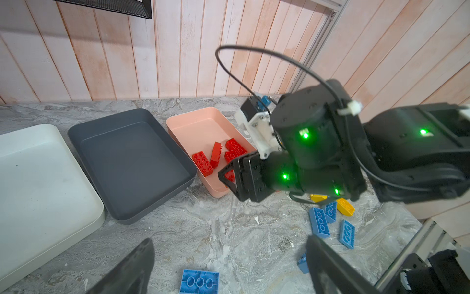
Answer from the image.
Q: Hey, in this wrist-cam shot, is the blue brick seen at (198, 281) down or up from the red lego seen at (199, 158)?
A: down
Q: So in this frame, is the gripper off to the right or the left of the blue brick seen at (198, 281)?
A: right
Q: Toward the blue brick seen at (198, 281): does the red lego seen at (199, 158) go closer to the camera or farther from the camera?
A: closer
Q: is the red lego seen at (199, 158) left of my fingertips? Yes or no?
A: Yes
